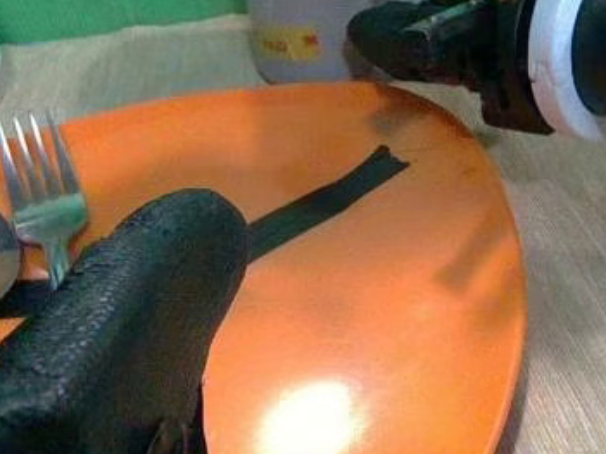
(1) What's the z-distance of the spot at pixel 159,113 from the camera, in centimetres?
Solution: Around 32.3 centimetres
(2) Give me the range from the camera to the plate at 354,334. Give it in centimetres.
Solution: Around 23.1 centimetres
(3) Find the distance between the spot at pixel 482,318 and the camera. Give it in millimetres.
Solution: Around 224 millimetres
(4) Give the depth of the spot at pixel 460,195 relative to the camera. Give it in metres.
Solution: Around 0.264 metres
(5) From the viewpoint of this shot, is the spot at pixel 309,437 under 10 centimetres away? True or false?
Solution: False
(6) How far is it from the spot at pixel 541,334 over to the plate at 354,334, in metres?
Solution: Around 0.062 metres
